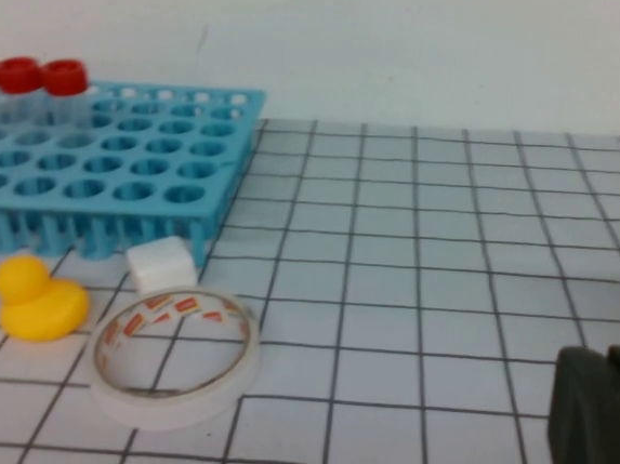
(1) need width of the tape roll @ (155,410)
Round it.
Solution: Maybe 9 cm.
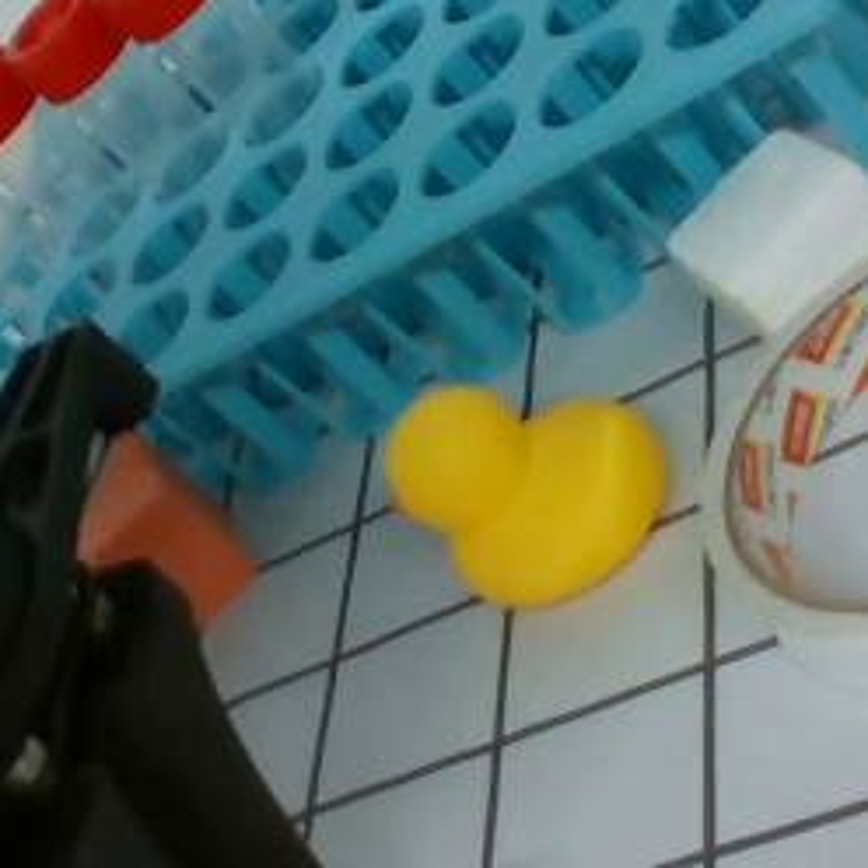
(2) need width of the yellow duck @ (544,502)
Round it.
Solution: Maybe 4 cm.
